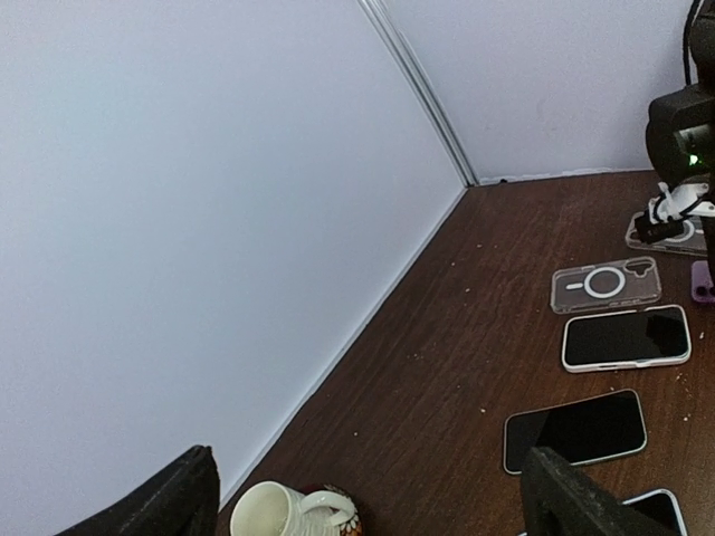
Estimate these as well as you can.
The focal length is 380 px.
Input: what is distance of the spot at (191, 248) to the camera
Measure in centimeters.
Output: Roughly 50.4 centimeters
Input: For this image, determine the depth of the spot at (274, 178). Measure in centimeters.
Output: Roughly 58.3 centimeters
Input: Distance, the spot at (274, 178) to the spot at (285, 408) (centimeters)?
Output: Roughly 38.2 centimeters
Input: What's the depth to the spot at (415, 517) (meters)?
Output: Roughly 0.347 meters
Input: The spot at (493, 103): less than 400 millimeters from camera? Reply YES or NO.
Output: NO
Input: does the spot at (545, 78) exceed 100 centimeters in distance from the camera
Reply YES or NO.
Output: NO
